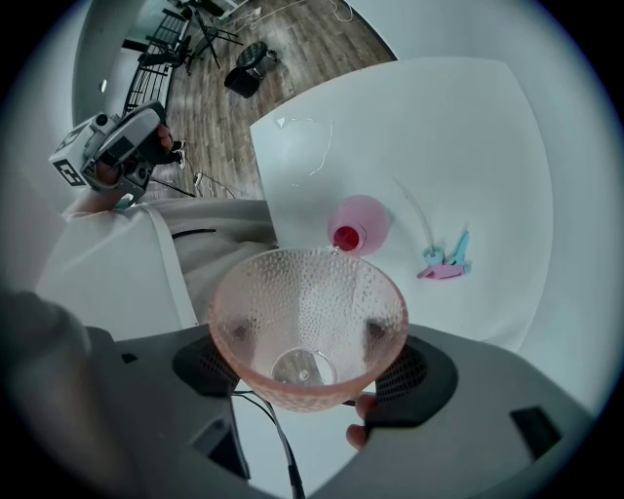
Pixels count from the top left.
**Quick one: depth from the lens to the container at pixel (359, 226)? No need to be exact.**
I'd say 11 cm.

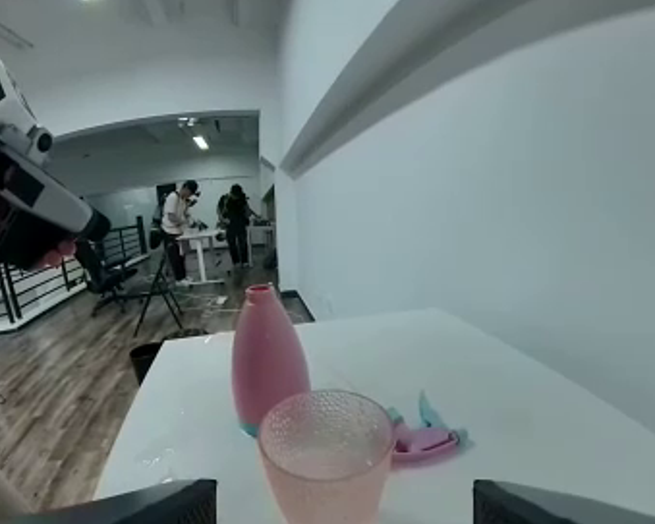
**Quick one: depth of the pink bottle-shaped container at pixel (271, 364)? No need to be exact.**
I'd say 25 cm.

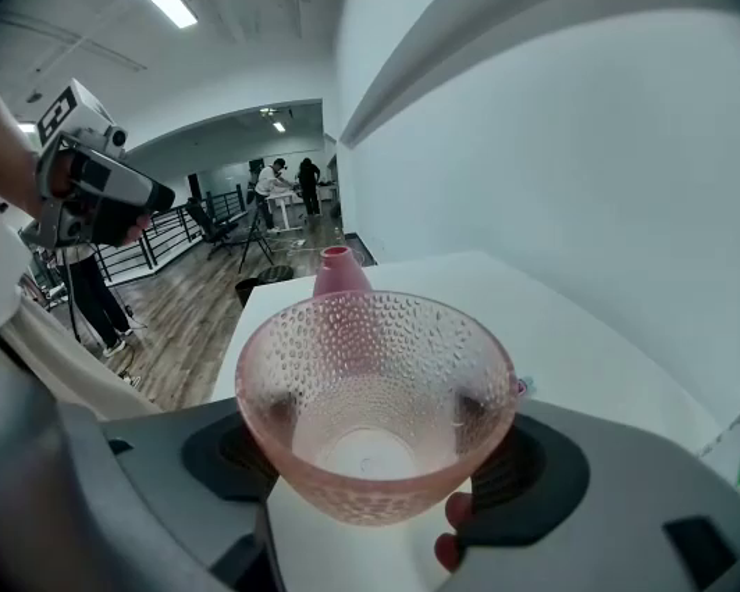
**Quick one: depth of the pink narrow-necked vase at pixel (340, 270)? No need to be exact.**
I'd say 17 cm.

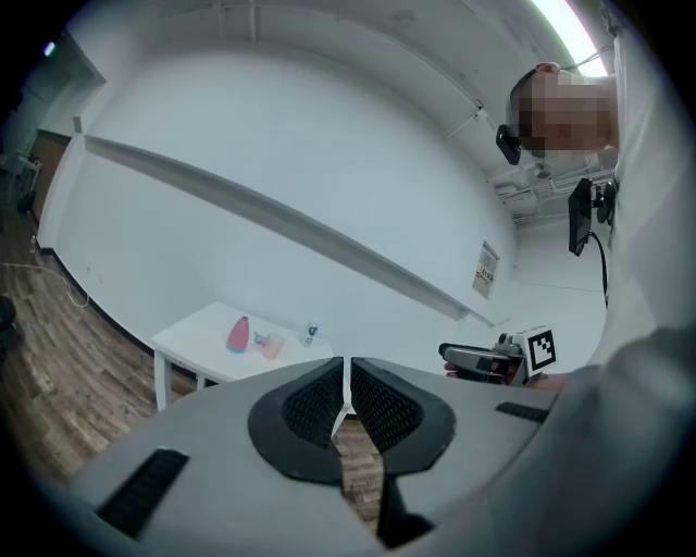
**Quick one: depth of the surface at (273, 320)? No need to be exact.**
I'd say 105 cm.

